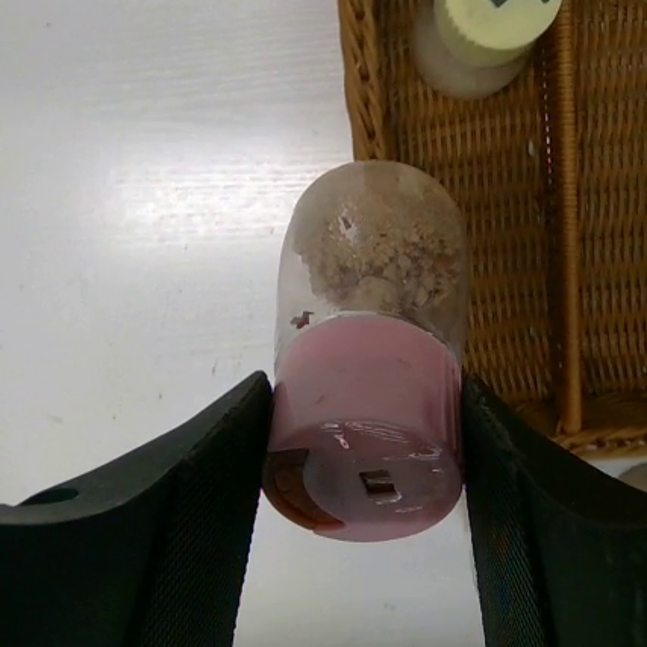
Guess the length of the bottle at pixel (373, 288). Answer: 0.105 m
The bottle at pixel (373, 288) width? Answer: 0.044 m
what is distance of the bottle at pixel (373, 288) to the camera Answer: 0.141 m
